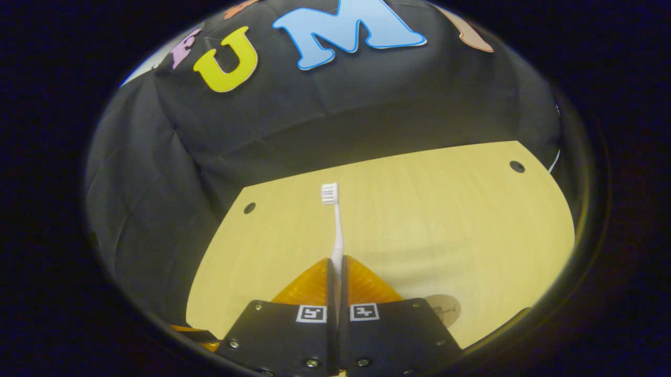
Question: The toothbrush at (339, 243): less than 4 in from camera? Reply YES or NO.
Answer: NO

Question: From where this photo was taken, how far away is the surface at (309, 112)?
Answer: Its depth is about 18.3 in.

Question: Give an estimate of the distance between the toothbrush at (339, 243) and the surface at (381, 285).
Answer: Just about 2.5 in.

